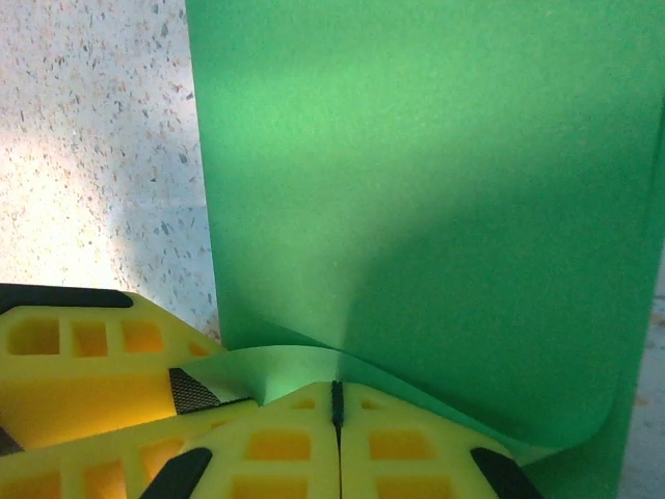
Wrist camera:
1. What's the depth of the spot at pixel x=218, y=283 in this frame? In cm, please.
11.8 cm
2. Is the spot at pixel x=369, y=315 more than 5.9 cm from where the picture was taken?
yes
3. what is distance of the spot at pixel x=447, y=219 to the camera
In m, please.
0.070 m
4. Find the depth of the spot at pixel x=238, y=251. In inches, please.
4.3 in
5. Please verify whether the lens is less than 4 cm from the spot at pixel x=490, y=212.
no
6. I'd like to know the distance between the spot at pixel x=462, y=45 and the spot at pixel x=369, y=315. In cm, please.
5.2 cm
